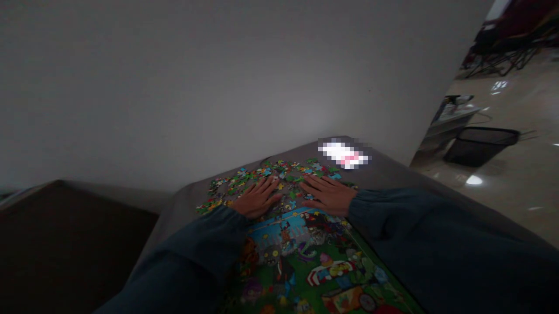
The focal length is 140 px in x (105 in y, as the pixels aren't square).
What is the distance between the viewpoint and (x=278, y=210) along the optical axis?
339 millimetres

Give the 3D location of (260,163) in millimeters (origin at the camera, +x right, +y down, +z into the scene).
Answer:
(-84, 29, 514)

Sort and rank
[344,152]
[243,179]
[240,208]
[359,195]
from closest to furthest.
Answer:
[359,195]
[240,208]
[344,152]
[243,179]

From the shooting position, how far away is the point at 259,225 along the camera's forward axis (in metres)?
0.321

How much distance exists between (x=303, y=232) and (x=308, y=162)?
0.255m

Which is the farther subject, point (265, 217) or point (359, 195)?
point (265, 217)

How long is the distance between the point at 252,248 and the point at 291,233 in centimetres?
8.7

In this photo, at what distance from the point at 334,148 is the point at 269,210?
1.027 ft

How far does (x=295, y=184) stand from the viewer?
0.392 m

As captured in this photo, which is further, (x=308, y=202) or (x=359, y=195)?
(x=308, y=202)

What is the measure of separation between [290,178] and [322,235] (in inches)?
7.91

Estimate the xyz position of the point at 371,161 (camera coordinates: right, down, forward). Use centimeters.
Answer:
(23.9, 1.2, 37.9)

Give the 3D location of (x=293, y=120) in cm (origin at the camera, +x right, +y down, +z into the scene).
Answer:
(4.1, -21.1, 59.5)

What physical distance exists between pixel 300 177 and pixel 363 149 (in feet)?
0.670

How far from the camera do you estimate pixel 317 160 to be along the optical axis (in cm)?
45.0

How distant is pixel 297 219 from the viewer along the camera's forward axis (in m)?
0.308

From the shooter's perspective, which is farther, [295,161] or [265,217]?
[295,161]

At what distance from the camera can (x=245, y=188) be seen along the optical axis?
433 mm

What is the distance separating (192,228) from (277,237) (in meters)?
0.160

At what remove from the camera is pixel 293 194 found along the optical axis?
370 millimetres

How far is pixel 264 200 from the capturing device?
35.1cm

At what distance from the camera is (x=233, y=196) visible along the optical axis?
417mm

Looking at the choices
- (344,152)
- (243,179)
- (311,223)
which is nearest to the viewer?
(311,223)
